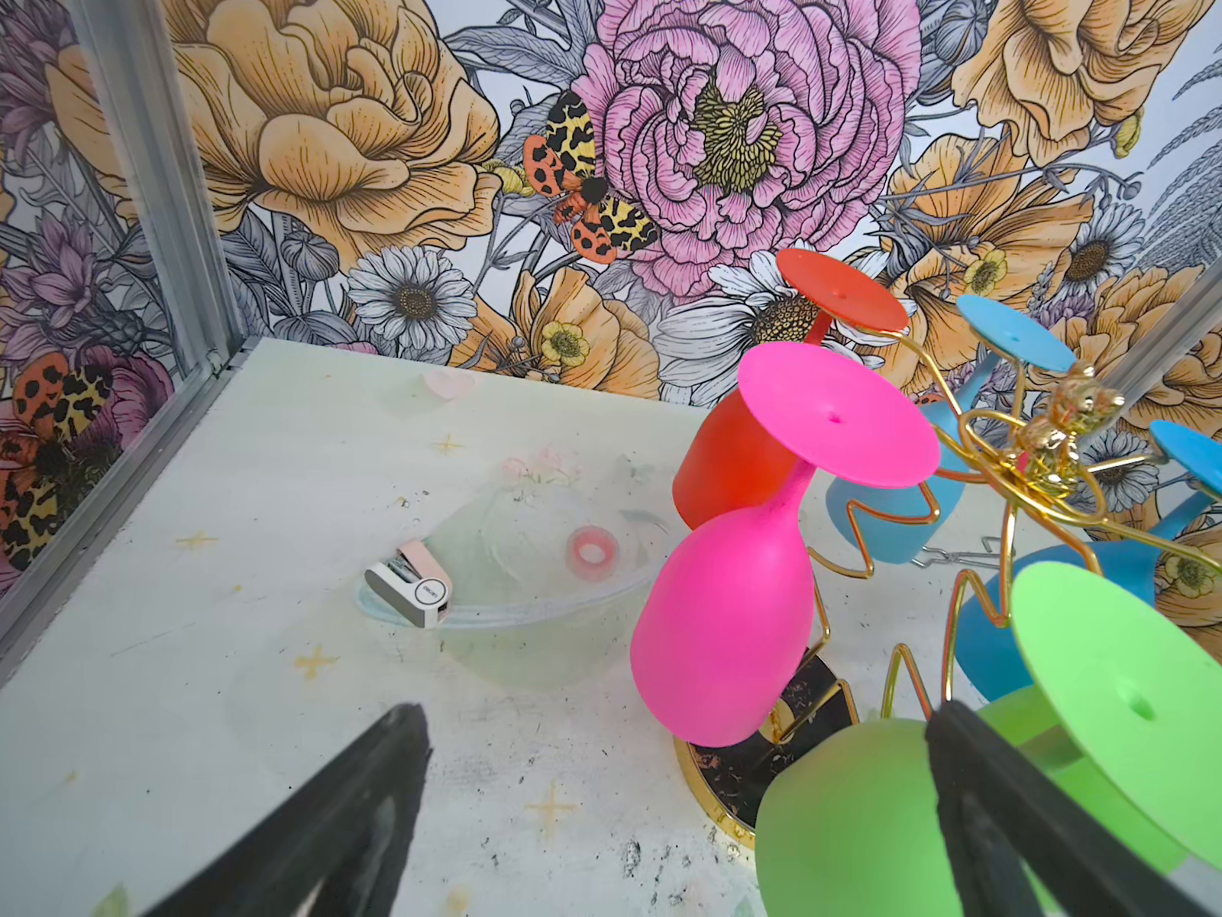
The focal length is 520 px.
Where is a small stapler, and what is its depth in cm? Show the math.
Pixel: (410, 584)
Edge pixels: (391, 558), (440, 621)
Size in the image = √((440 − 391)² + (621 − 558)²) = 80 px
Actual size ≈ 6.1 cm
Distance = focal length × actual size / size in the image = 520 × 6.1 / 80 = 39.6 cm
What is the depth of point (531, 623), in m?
0.418
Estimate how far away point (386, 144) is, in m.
0.477
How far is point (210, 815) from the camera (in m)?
0.286
